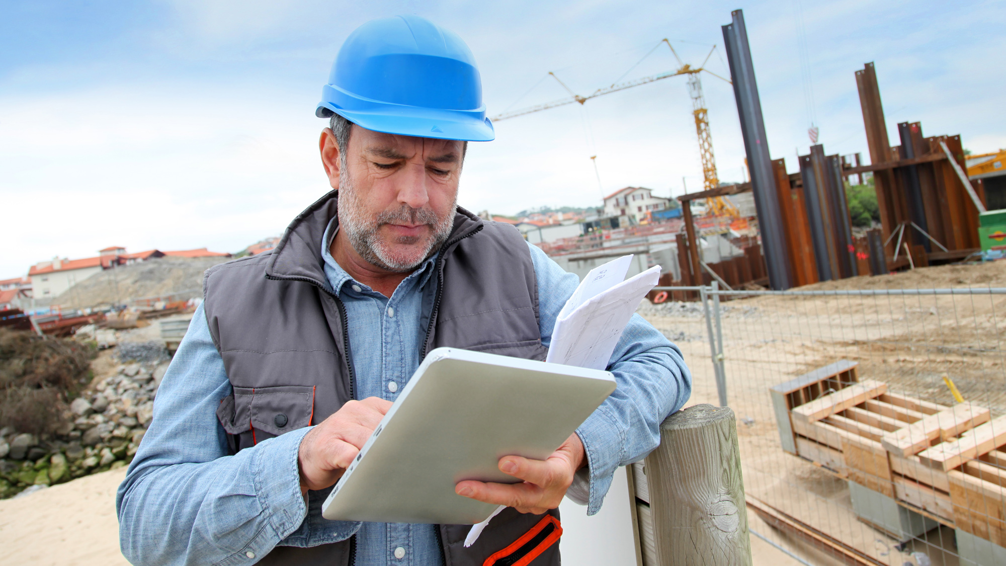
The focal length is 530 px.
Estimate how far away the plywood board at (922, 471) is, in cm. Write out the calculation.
Endpoints: (889, 458), (948, 480)
True size ~ 39.9 cm
Size in pixels = sqrt((948 - 889)**2 + (480 - 458)**2) = 63 px
Distance = focal length * true size / size in pixels = 530 * 39.9 / 63 = 335.7 cm
